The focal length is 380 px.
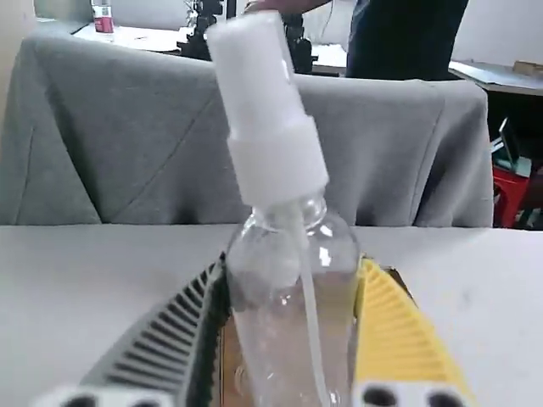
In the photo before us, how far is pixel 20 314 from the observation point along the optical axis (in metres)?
0.34

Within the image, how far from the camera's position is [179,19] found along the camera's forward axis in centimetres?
184.4

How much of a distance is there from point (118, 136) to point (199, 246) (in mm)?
150

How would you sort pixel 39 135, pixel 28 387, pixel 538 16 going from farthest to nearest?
pixel 538 16 → pixel 39 135 → pixel 28 387

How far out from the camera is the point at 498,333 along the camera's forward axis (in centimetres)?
37.8

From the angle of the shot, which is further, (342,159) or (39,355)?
(342,159)

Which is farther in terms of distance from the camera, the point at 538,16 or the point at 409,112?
the point at 538,16

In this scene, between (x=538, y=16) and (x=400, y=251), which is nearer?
(x=400, y=251)

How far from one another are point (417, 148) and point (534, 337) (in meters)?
0.23

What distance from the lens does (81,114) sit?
0.41m

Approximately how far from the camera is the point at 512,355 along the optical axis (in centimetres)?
35.5

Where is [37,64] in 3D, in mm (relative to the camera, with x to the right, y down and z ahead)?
(-224, -133, 365)

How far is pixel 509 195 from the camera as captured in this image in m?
1.43

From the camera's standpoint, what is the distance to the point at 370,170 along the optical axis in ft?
1.49

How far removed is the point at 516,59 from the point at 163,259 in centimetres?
255.1

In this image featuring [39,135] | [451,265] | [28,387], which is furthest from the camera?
[451,265]

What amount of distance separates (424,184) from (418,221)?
65 millimetres

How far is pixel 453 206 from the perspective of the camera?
506 millimetres

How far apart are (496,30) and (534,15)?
0.23 metres

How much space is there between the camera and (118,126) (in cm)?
40.9

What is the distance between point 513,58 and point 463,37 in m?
0.34

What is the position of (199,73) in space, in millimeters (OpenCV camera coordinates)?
(-75, -134, 392)

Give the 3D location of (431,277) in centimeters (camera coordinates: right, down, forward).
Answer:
(18.4, 8.5, 44.7)
